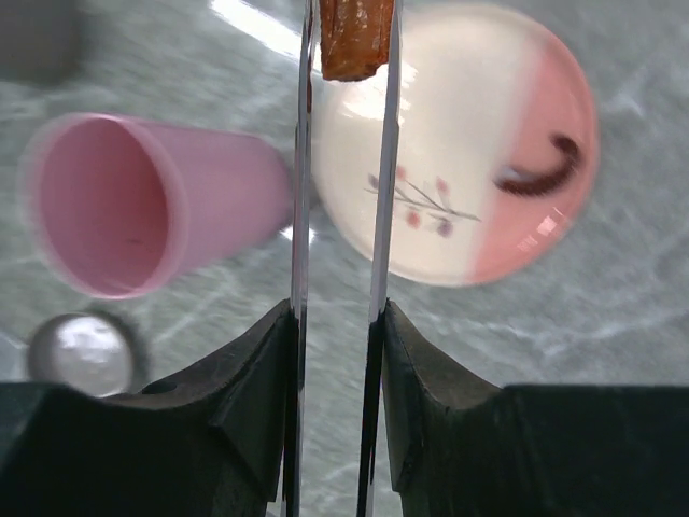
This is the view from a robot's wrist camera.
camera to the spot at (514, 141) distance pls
31.6 cm or so.
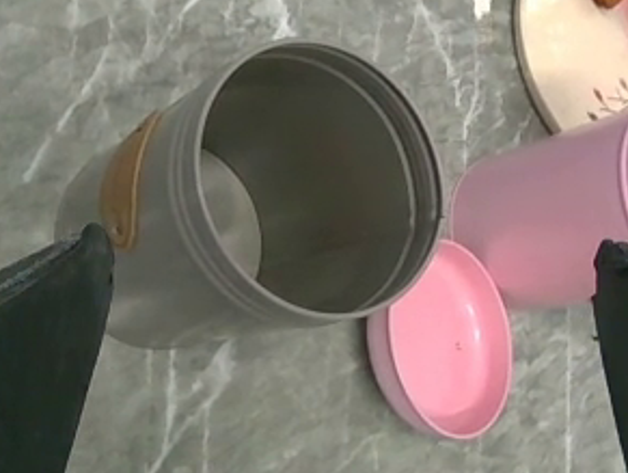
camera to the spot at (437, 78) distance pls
55.2 cm or so.
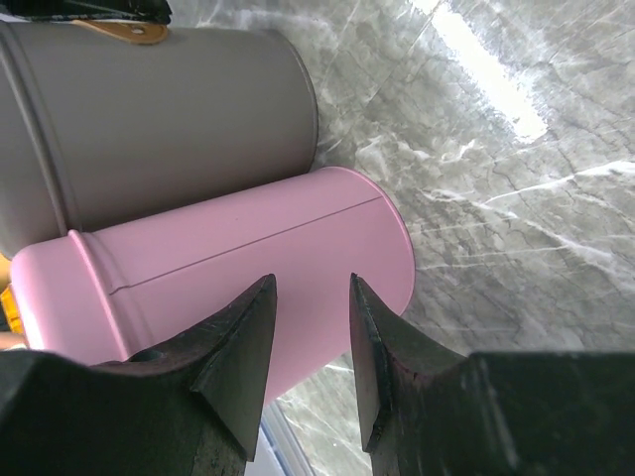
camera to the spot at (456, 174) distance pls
17.6 cm or so.
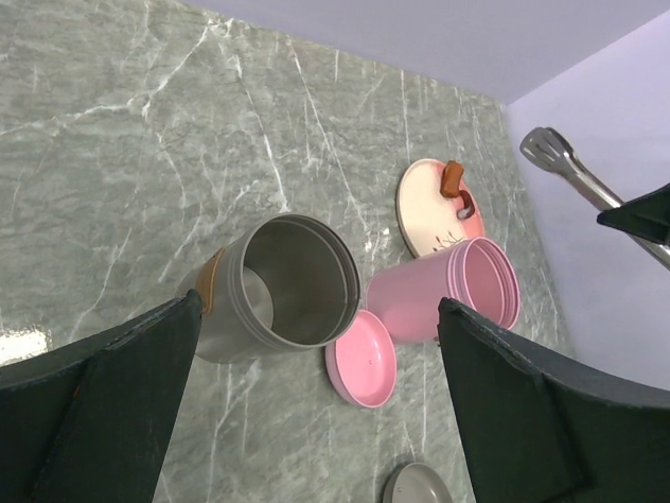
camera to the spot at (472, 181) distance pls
78.6 cm or so.
